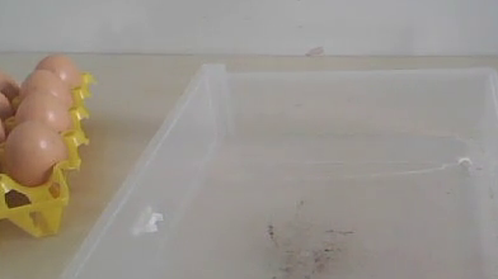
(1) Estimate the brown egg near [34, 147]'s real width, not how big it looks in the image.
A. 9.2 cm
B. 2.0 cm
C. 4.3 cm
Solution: C
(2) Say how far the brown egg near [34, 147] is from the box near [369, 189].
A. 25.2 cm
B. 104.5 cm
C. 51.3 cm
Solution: A
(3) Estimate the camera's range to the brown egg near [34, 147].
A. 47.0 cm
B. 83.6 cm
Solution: A
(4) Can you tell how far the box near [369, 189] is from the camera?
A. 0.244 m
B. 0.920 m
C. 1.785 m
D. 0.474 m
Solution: D
